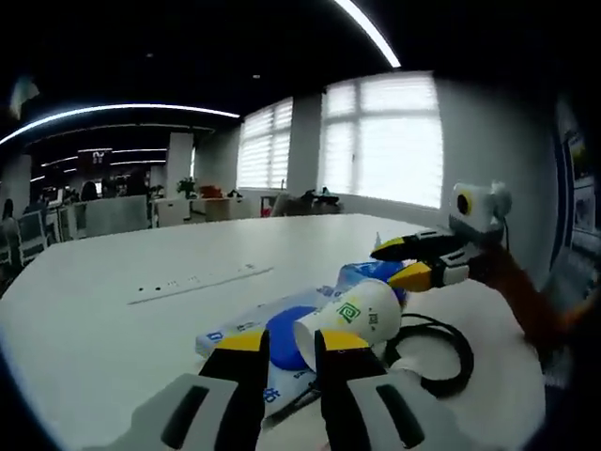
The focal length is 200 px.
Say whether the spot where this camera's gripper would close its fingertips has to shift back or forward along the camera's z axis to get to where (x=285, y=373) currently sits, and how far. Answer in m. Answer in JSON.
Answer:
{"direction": "forward", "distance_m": 0.027}

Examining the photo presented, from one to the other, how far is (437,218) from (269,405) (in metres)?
2.285

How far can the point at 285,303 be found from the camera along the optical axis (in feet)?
0.864

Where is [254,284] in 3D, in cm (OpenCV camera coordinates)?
(-7.7, 8.4, 35.0)

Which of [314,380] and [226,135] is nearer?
[314,380]

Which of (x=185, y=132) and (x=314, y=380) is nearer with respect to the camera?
(x=314, y=380)

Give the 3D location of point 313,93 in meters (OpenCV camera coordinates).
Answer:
(0.290, -2.494, 2.774)

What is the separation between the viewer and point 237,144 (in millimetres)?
4496

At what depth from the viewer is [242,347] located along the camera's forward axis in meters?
0.084

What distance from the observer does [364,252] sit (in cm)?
59.6

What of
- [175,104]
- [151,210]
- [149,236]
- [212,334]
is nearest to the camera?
[212,334]

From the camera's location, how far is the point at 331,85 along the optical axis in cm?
256.5

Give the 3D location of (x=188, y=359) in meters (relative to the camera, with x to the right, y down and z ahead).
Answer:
(-0.115, 0.129, 0.159)

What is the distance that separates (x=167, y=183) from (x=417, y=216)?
18.143 ft

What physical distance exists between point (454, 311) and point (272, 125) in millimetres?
4180

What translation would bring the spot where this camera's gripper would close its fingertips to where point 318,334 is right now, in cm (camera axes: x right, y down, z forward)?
(1.5, 0.4, -2.2)

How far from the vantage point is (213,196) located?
10.542 ft

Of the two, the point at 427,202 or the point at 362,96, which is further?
the point at 362,96

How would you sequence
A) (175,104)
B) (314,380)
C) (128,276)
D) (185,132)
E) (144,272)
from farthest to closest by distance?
(185,132), (175,104), (144,272), (128,276), (314,380)

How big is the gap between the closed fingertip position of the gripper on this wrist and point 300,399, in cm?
8.6

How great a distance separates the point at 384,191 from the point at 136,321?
8.270 ft

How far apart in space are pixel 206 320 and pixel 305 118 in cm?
347.1

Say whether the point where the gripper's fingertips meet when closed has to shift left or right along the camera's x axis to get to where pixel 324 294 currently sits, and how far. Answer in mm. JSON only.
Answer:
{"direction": "right", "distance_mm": 45}

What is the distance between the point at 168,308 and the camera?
0.777ft

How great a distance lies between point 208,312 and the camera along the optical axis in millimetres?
250

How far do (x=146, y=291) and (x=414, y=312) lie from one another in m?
0.456

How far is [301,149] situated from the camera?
307.9cm
